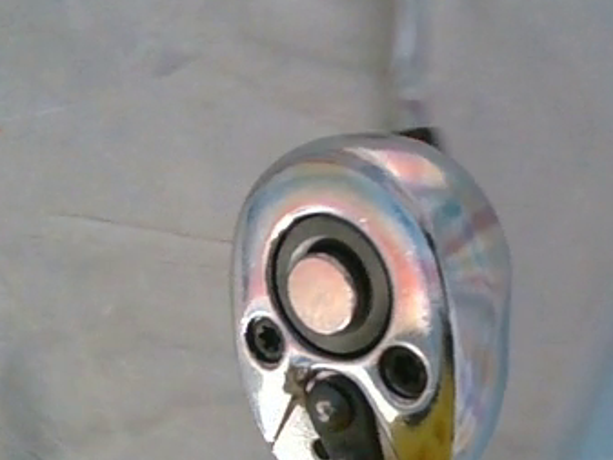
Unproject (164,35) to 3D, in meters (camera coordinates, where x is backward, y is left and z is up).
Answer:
(-0.212, 0.039, 0.054)

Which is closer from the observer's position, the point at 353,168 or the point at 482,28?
the point at 353,168

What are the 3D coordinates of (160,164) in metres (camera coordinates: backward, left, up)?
(-0.210, 0.041, 0.018)

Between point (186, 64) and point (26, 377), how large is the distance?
97 millimetres

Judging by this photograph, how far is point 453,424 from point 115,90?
0.533 feet

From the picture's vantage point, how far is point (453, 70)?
0.243 m

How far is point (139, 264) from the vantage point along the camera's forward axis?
0.206 m

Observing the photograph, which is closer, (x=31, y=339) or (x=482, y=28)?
(x=31, y=339)

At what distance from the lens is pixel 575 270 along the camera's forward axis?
0.257m

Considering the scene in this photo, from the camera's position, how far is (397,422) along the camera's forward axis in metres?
0.071

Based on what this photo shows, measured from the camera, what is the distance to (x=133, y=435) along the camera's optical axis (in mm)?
203

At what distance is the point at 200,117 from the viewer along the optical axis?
214 mm

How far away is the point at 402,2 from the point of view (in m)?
0.238

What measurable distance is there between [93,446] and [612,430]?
18.8cm

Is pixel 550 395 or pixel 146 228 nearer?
pixel 146 228

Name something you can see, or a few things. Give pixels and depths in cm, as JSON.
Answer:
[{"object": "chrome ratchet wrench", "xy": [350, 342], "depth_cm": 7.2}]

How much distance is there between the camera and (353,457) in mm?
73

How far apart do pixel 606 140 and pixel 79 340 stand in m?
0.197
